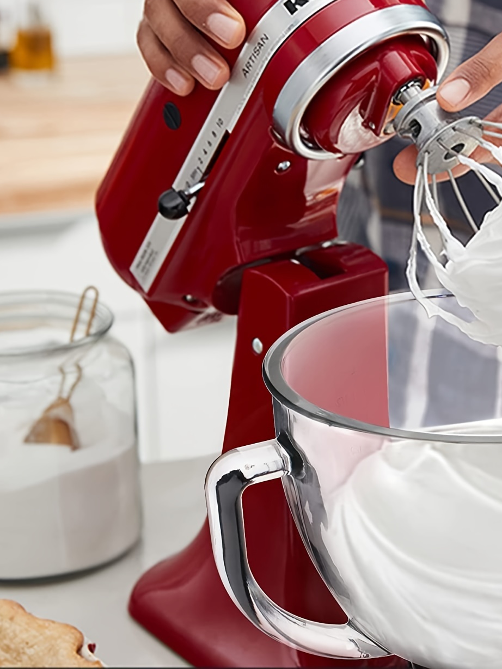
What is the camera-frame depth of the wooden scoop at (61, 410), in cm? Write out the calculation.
Opposite edges: (86, 287), (62, 444)
Real size across the view: about 10.6 cm
Size in pixels = sqrt((86 - 62)^2 + (444 - 287)^2) = 159 px
Focal length: about 1070 px
Depth = focal length * real size / size in pixels = 1070 * 10.6 / 159 = 71.3 cm
